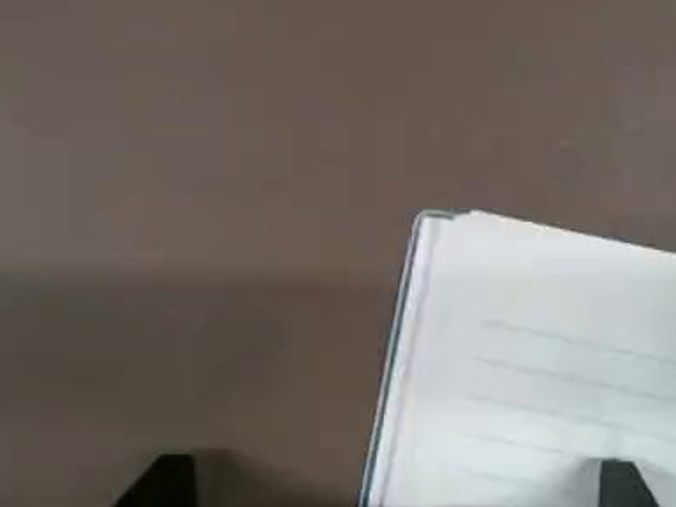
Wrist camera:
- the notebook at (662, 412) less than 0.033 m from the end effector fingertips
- no
